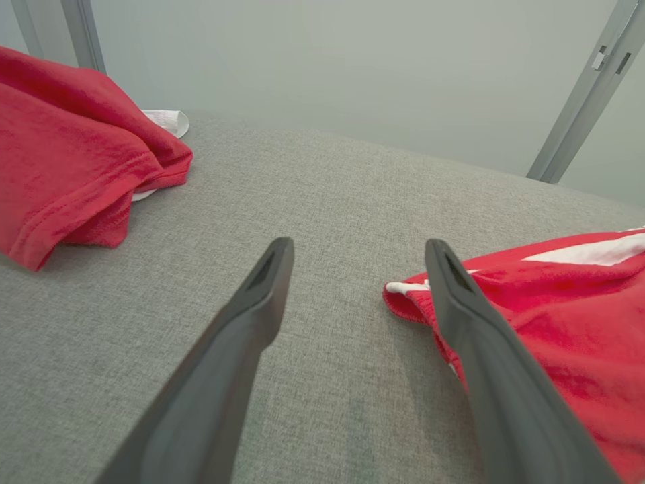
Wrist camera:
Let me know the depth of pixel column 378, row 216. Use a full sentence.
The depth of pixel column 378, row 216 is 266 mm.
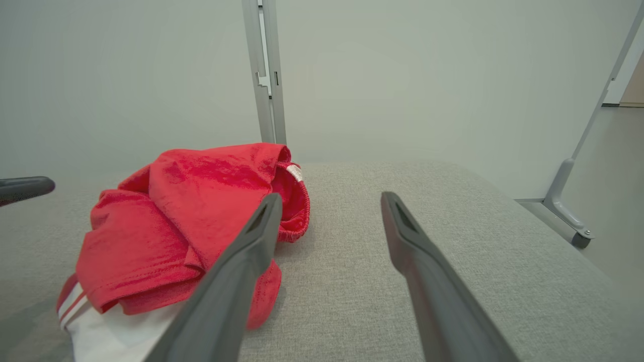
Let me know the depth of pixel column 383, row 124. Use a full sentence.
The depth of pixel column 383, row 124 is 752 mm.
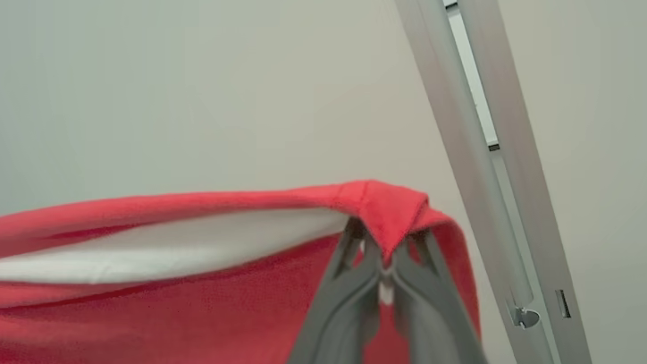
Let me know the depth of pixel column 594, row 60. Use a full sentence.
The depth of pixel column 594, row 60 is 334 mm.
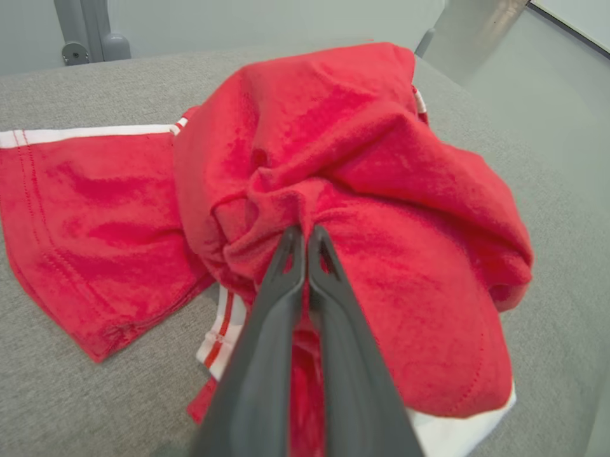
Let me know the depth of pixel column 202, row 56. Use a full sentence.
The depth of pixel column 202, row 56 is 320 mm.
